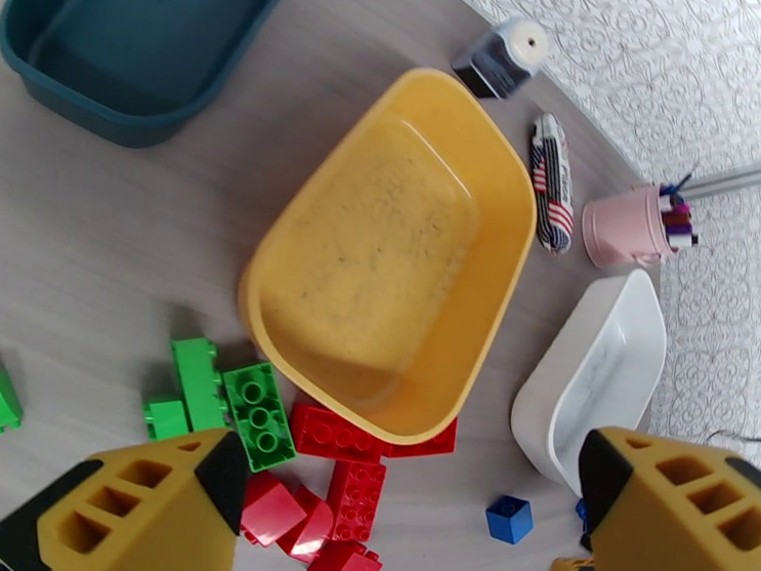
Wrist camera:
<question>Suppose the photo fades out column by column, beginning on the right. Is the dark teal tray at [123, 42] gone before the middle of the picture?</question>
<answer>no</answer>
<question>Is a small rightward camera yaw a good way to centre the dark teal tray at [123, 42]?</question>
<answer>no</answer>
